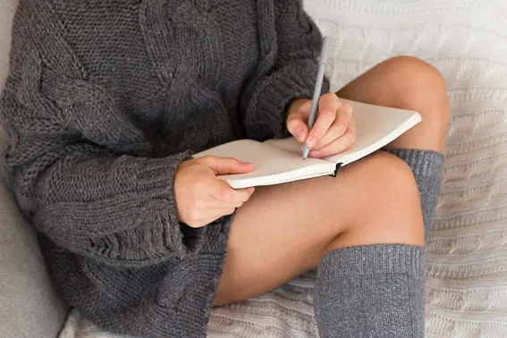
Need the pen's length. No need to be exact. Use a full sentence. The overall length of the pen works out to 141 millimeters.
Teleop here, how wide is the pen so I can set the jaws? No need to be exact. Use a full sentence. The pen has a width of 7 millimeters.
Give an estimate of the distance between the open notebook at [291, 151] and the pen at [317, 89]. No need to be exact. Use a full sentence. The open notebook at [291, 151] and the pen at [317, 89] are 87 millimeters apart.
